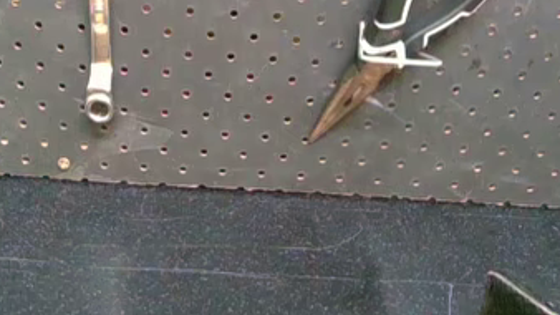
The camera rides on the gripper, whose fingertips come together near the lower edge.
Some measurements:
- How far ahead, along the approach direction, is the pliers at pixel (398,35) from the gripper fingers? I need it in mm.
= 228
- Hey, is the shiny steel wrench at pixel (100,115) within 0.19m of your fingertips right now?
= no
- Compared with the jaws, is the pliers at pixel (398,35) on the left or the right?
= right
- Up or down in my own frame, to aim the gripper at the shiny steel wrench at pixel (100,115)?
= down
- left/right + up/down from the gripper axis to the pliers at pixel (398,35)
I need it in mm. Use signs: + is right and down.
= 93, 24
